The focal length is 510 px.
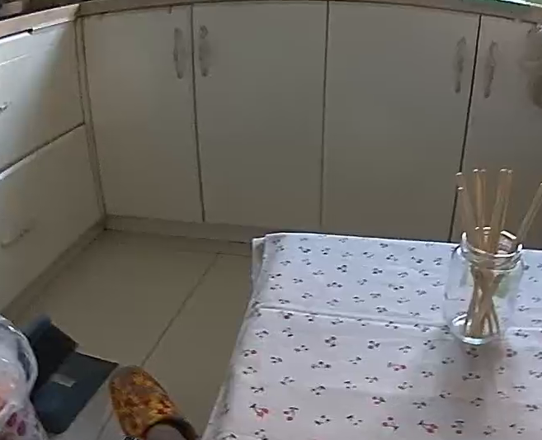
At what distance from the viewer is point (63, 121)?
1423 mm

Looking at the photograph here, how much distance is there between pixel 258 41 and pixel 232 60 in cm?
9.0

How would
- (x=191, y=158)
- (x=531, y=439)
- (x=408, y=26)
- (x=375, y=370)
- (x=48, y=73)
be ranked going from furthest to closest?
(x=191, y=158), (x=48, y=73), (x=408, y=26), (x=375, y=370), (x=531, y=439)

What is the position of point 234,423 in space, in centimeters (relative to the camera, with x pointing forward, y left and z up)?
(44.5, 3.8, -18.5)

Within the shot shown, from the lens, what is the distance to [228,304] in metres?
1.345

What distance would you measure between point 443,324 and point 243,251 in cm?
104.2

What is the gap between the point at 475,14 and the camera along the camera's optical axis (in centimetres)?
109.8

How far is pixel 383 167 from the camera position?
1352 millimetres

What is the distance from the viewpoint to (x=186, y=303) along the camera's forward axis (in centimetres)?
136.0

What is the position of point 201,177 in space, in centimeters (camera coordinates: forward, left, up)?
(152.7, 21.0, 13.1)

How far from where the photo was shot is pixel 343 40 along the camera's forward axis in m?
1.232

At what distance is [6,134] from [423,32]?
107.6 cm

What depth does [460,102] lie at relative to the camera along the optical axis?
3.957 feet

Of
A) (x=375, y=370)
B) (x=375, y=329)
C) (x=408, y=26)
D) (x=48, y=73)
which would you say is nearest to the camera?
(x=375, y=370)

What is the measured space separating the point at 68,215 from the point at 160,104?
43.6 centimetres

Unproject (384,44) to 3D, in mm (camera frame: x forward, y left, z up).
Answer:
(1205, -268, 447)

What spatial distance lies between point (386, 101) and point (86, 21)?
916mm

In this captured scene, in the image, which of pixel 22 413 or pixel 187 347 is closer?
pixel 22 413

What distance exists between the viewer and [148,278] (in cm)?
146.9

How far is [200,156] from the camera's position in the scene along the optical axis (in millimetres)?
1495

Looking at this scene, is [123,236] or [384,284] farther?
[123,236]

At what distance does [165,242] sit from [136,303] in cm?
31.3

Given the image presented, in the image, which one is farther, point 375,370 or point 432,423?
point 375,370
